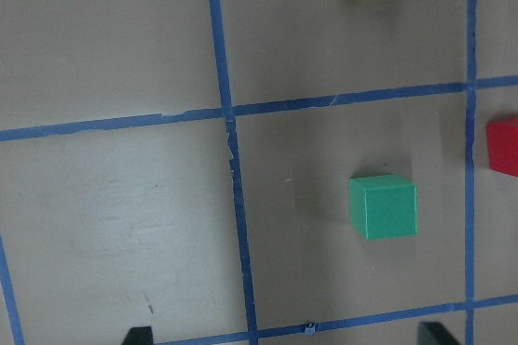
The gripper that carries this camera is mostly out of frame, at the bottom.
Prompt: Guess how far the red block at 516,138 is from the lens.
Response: about 40.1 cm

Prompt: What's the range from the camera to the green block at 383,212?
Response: about 39.8 cm

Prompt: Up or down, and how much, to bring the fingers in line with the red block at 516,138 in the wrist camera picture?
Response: up: 6.8 cm

